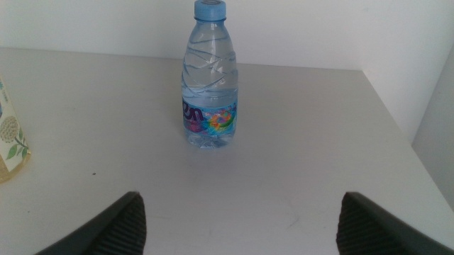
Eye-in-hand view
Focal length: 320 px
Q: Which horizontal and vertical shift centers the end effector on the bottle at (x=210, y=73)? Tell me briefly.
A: Roughly 0.024 m left and 0.011 m up.
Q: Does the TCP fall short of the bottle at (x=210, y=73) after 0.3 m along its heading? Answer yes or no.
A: No
